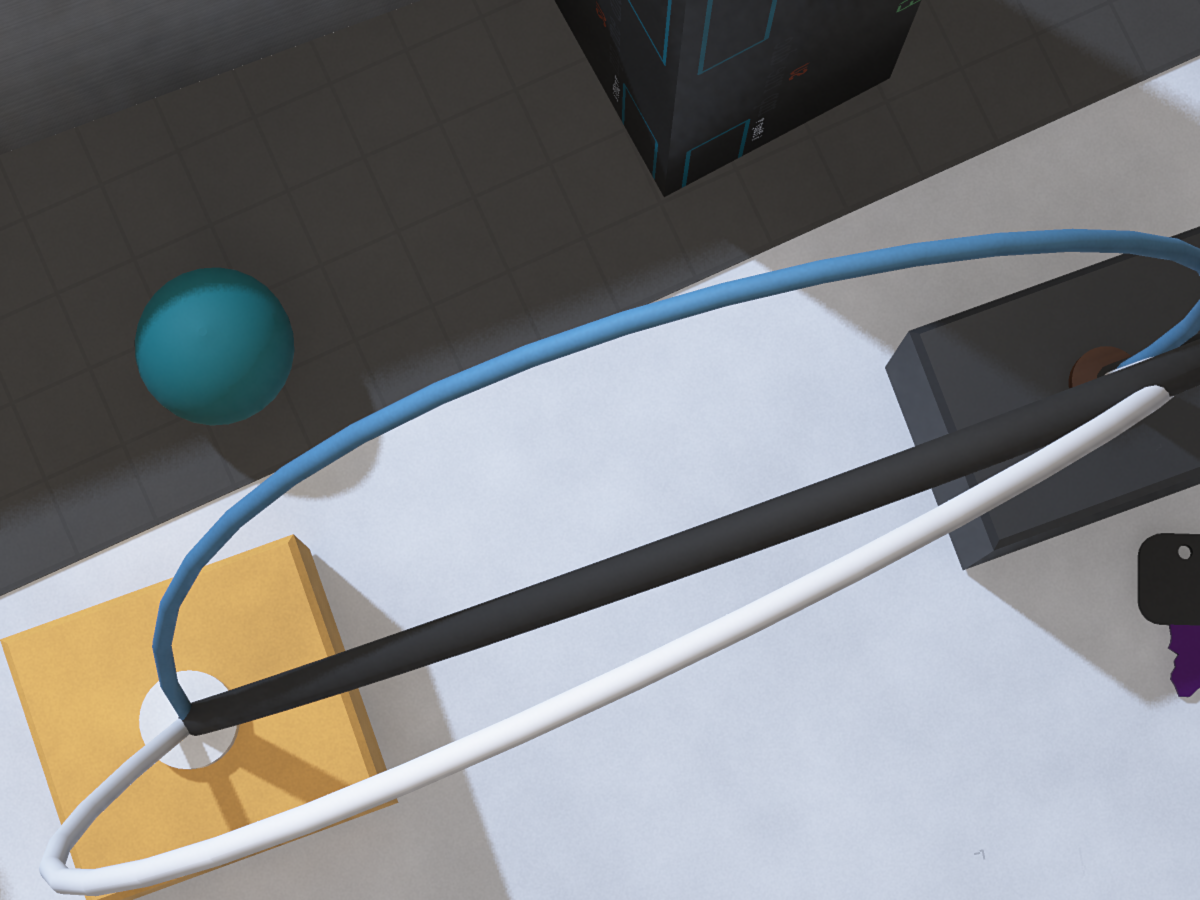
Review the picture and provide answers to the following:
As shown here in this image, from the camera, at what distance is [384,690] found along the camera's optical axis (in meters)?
0.703

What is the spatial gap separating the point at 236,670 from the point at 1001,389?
210mm

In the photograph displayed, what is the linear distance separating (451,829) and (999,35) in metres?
0.272

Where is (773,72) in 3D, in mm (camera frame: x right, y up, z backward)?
(44, 95, -646)

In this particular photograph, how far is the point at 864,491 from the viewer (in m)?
0.489

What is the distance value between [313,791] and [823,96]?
0.766 feet

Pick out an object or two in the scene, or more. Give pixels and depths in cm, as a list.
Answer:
- key [1173, 600]: 70.3 cm

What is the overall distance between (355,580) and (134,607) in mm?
69

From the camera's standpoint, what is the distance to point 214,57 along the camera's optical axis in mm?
711

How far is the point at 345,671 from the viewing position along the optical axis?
56.2 cm

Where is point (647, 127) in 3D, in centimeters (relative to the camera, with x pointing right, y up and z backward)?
(1.3, 8.6, -68.4)

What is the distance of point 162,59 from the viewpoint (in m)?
0.697

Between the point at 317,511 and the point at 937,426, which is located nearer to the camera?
the point at 937,426

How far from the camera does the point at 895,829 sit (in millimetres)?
698

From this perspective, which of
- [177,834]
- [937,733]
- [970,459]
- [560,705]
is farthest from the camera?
[937,733]

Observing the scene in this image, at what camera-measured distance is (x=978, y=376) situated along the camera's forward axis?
0.655 m

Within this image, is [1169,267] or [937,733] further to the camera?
[937,733]

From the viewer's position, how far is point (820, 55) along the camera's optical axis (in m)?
0.655
